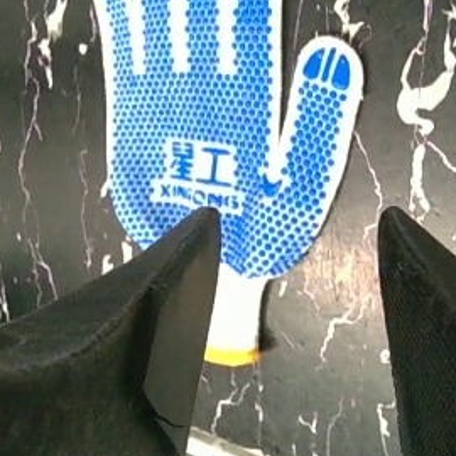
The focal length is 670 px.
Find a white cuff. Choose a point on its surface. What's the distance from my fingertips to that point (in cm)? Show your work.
Where the fingertips would meet: at (299, 223), depth ≈ 14.9 cm
White cuff: at (235, 313), depth ≈ 30.6 cm
Ahead = object depth - fingertip depth = 30.6 - 14.9 = 15.7 cm
Right of the fingertips ≈ -3.2 cm
Down from the fingertips ≈ 6.3 cm
Distance = √(ahead² + right² + down²) = √(15.7² + (-3.2)² + 6.3²) = 17.2 cm
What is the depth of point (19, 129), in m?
0.386
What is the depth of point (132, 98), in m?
0.324
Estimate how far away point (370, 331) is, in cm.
28.0
